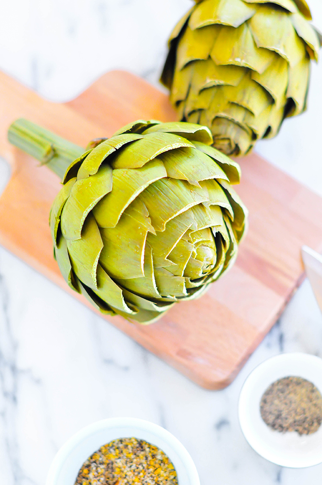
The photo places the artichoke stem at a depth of 43.4 centimetres.
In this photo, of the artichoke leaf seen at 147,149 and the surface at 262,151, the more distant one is the surface at 262,151.
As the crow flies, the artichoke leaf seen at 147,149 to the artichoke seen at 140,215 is 3.4 centimetres.
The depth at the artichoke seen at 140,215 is 35.6 centimetres.
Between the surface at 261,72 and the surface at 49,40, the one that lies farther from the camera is the surface at 49,40.
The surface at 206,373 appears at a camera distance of 44.4 centimetres.
